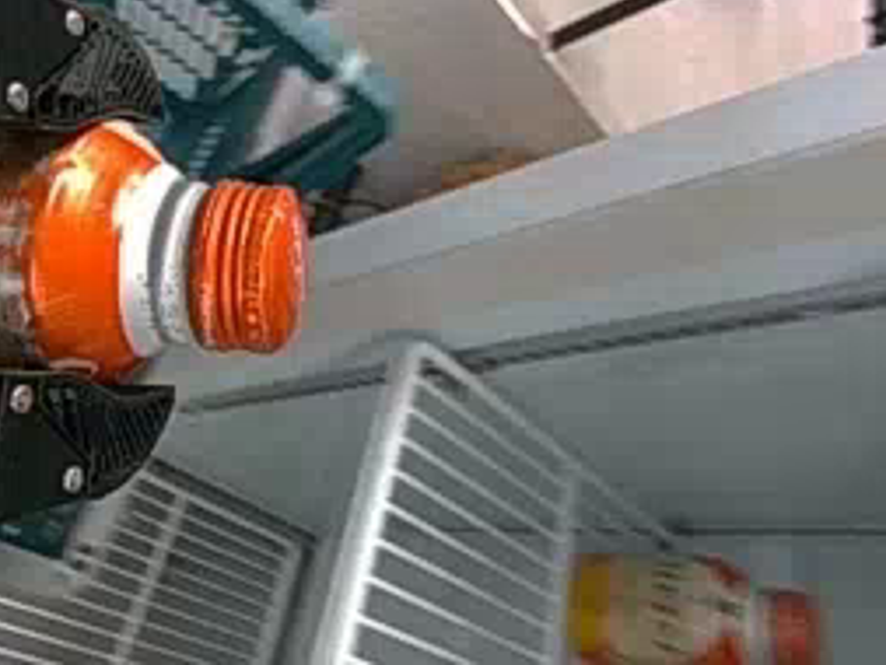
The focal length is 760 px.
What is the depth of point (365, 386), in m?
0.497
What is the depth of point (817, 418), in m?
0.399
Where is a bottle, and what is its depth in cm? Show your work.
Position in the image: (670, 607)
Endpoints: (572, 609), (814, 609)
Size in pixels = 814 − 572 = 242 px
Physical size ≈ 12.7 cm
Distance = focal length × physical size ÷ size in pixels = 760 × 12.7 ÷ 242 = 39.9 cm
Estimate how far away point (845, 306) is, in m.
0.315
